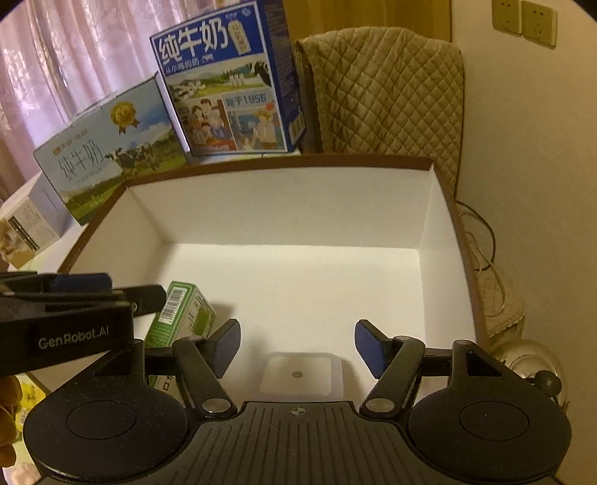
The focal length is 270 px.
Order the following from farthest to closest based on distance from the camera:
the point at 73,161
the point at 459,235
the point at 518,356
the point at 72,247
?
the point at 73,161, the point at 518,356, the point at 72,247, the point at 459,235

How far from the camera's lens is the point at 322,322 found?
263mm

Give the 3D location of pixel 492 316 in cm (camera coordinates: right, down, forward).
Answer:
(45.9, 13.6, 53.3)

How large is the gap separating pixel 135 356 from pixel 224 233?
0.265 m

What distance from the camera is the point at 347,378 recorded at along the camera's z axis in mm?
224

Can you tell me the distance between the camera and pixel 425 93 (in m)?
0.519

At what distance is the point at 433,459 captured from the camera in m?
0.038

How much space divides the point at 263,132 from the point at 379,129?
27.5cm

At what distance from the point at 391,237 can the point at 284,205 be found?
118mm

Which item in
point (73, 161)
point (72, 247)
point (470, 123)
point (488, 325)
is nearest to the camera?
point (72, 247)

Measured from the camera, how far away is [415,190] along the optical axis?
0.234 m

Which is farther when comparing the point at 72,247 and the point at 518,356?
the point at 518,356

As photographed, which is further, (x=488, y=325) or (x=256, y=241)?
(x=488, y=325)

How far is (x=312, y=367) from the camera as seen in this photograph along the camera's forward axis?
20.0cm

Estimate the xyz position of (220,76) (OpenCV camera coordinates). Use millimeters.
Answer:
(-126, -299, 375)

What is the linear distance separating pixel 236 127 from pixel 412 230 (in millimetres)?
355

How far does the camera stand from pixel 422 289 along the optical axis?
0.265 m

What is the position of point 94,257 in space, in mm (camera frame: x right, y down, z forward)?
(-222, -2, 248)

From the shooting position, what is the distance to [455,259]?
163mm

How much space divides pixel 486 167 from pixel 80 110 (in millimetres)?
1713

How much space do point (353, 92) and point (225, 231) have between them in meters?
0.407

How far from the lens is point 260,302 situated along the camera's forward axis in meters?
0.288

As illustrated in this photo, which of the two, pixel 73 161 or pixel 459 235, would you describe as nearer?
pixel 459 235
